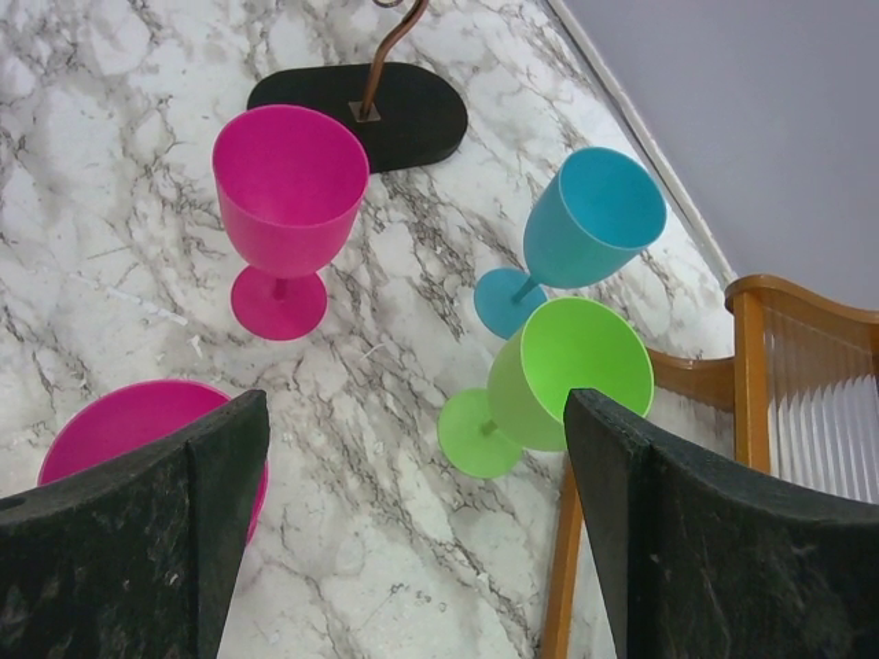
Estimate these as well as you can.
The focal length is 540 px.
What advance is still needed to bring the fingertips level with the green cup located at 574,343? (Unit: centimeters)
13.2cm.
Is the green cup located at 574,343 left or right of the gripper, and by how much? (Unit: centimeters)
9.4cm right.
